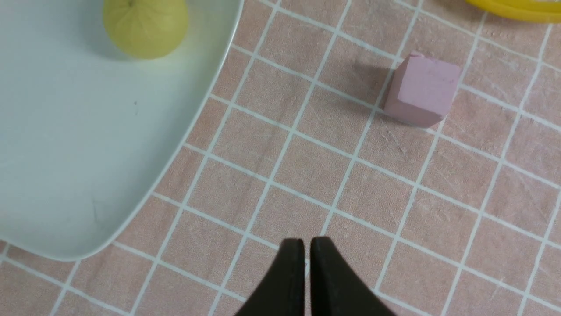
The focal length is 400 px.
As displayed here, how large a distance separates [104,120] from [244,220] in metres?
0.120

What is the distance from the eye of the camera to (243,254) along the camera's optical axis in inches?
10.88

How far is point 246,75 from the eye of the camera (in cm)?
29.3

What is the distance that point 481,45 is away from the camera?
0.300 meters

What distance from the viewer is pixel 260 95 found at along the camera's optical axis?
29.1 centimetres

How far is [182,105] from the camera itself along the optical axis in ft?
0.916

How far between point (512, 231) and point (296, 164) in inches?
6.29

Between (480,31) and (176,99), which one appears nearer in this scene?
(176,99)

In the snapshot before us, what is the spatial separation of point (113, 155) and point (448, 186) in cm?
23.7

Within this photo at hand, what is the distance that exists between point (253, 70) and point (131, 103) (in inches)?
3.51

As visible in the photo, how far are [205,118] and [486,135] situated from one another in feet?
0.673

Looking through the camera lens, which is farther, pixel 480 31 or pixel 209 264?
pixel 480 31

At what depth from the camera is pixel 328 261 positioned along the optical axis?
9.7 centimetres

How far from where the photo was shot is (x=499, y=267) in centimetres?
28.0

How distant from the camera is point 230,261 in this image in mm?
276

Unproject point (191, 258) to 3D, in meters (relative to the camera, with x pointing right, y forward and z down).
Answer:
(-0.067, 0.275, 0.064)

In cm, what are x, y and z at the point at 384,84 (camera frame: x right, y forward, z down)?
(7.1, 29.5, -6.0)

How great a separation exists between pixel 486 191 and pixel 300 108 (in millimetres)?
146

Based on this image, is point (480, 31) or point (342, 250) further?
point (480, 31)

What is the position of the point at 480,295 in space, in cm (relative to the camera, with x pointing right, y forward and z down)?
(13.3, 27.7, 9.0)

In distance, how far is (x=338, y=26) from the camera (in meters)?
0.299
